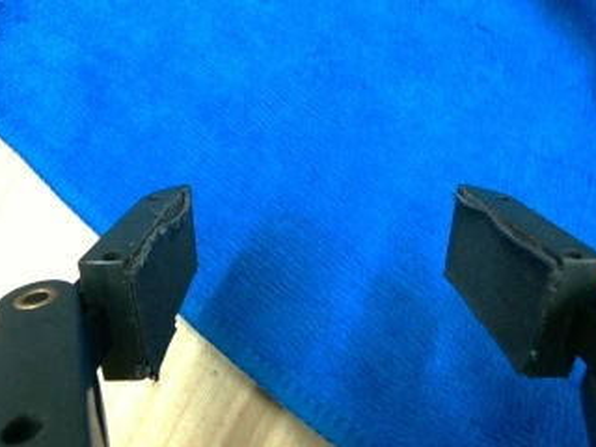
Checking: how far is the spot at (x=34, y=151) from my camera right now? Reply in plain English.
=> 0.136 m, roughly.
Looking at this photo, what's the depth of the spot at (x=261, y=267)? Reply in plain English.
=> It's 0.118 m away.
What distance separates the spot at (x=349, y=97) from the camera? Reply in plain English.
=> Looks like 0.145 m.
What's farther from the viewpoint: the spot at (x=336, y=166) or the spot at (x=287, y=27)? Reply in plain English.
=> Looks like the spot at (x=287, y=27).
